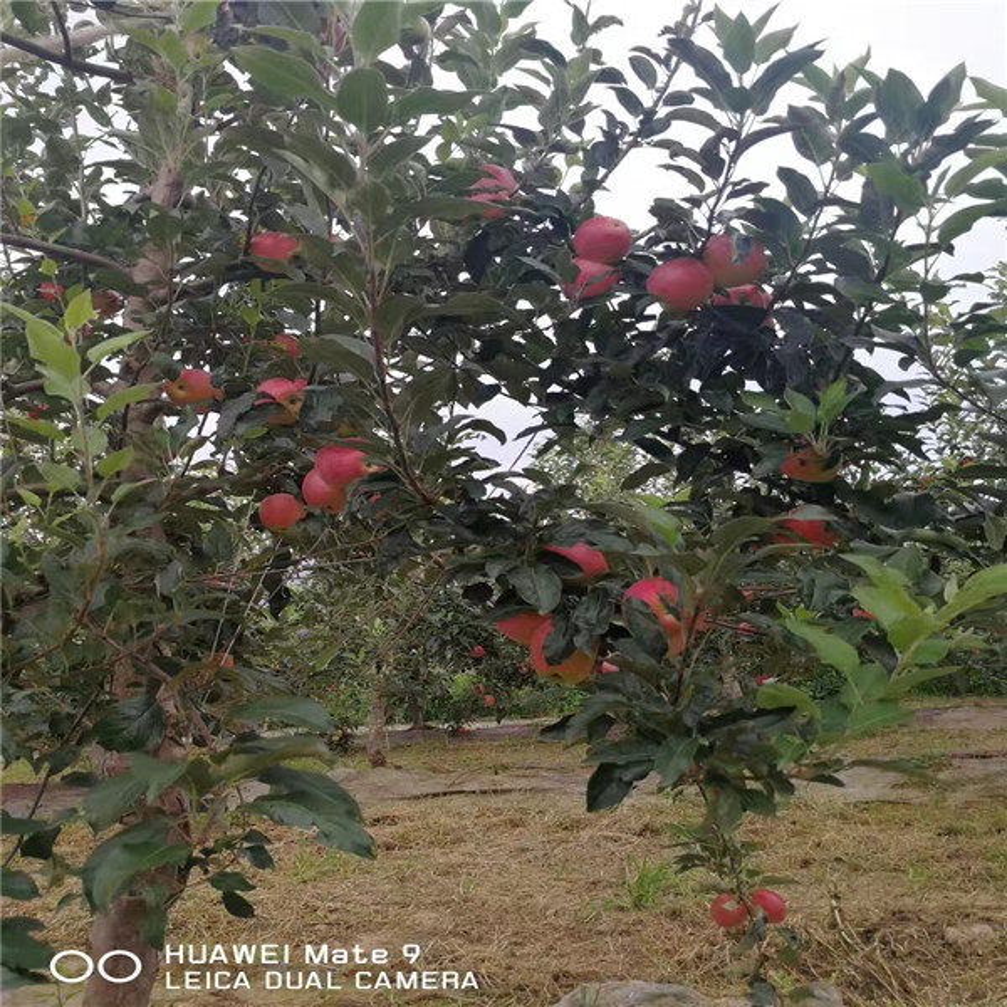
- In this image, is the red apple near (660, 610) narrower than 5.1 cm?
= Nope.
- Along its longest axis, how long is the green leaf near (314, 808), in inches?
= 4.5
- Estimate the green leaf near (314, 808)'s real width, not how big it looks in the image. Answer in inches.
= 1.9
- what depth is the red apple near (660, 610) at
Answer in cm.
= 134.9
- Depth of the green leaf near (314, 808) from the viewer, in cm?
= 123.7
